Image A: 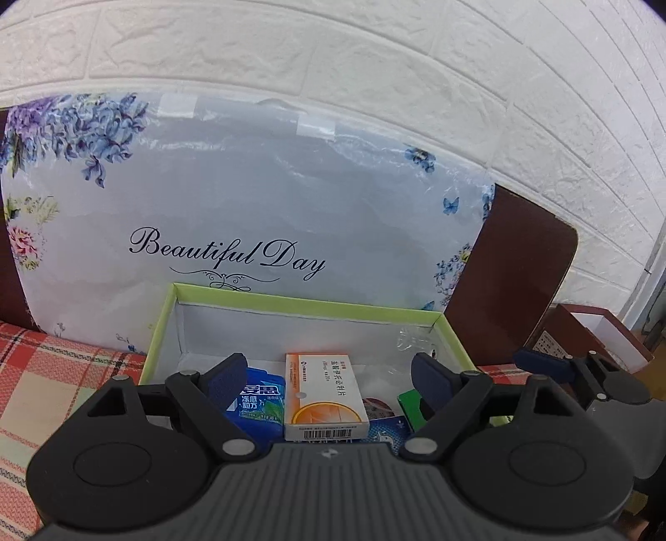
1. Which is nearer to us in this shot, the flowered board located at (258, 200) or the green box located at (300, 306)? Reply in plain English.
The flowered board, I think.
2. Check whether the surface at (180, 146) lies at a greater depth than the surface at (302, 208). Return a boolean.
false
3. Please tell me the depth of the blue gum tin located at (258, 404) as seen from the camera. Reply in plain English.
It's 21.7 centimeters away.
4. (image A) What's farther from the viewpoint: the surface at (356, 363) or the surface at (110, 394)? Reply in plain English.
The surface at (356, 363) sits farther back.
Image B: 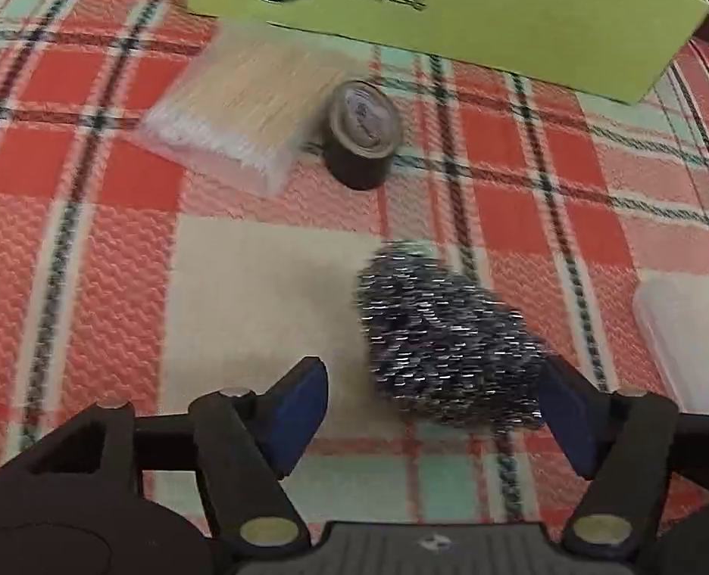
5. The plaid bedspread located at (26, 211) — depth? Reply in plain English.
Roughly 18.5 centimeters from the viewpoint.
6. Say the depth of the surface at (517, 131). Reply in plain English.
Its depth is about 27.1 centimeters.
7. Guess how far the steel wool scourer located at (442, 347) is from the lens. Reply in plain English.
The depth is 14.7 centimeters.
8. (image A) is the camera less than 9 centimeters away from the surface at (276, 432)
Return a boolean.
false
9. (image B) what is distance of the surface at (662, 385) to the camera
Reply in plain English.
Close to 21.6 centimeters.
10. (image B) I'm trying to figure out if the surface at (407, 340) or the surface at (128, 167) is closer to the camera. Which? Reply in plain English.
The surface at (407, 340) sits closer.
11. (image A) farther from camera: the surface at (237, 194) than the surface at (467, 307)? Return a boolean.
false
